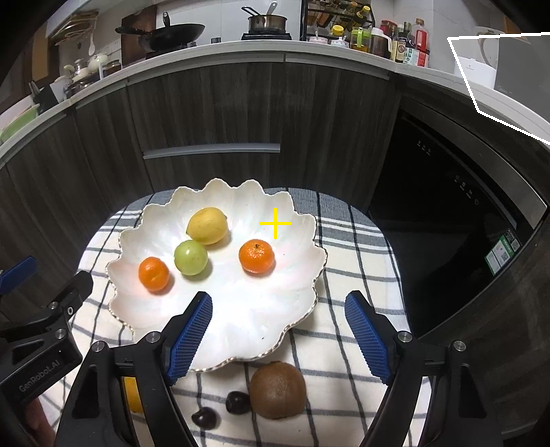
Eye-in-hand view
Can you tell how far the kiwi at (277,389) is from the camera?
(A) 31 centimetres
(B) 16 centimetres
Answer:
B
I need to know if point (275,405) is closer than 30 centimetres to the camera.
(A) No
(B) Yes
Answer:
B
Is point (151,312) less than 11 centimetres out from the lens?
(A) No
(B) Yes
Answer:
A
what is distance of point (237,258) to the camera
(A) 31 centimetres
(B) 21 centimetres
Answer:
A
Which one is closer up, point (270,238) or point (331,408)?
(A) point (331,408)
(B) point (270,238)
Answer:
A
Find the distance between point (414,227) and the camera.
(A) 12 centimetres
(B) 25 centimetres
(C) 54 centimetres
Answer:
C
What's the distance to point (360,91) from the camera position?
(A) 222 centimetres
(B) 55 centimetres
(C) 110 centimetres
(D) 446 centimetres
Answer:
B
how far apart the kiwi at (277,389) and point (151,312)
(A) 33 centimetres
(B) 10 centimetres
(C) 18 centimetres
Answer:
C
